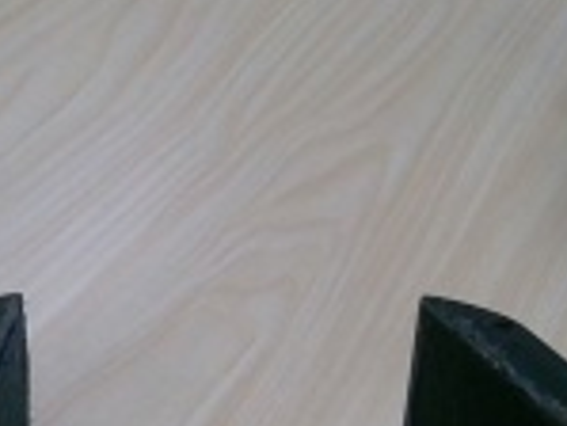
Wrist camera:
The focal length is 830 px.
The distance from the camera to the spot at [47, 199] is 31.3 cm.
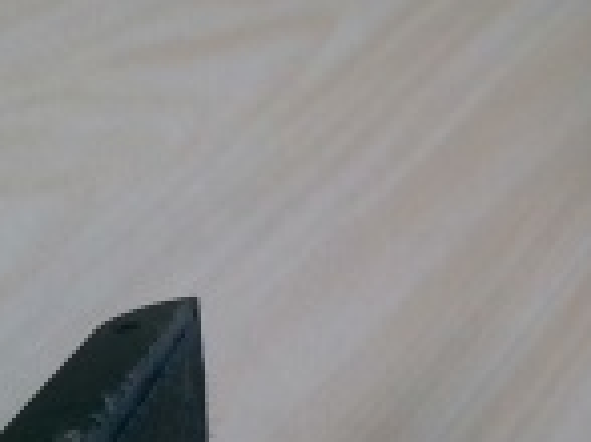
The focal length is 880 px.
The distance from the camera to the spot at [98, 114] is 21.4 cm.
